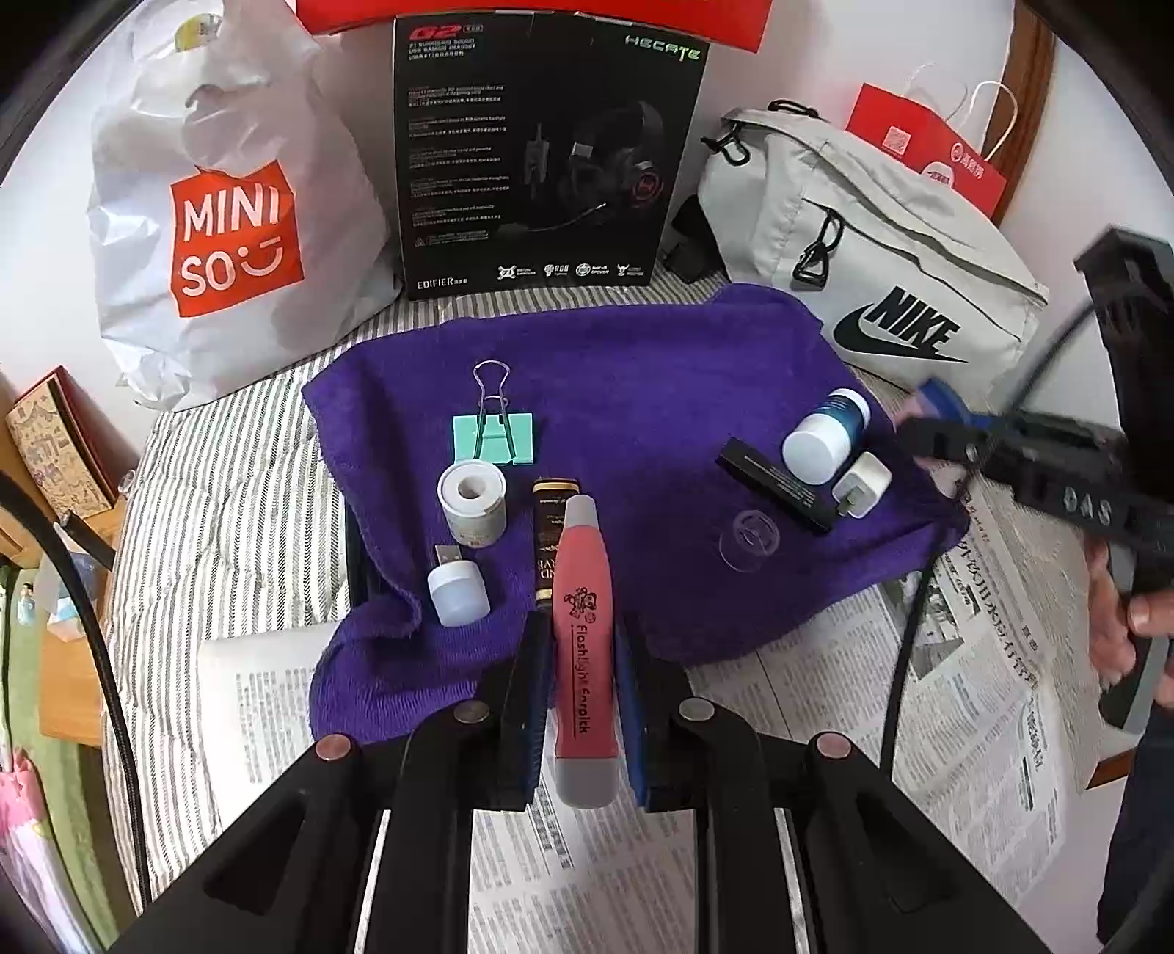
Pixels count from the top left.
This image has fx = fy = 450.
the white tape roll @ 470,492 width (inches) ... 1.1
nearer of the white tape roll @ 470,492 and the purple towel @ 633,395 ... white tape roll
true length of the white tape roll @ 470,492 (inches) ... 1.6
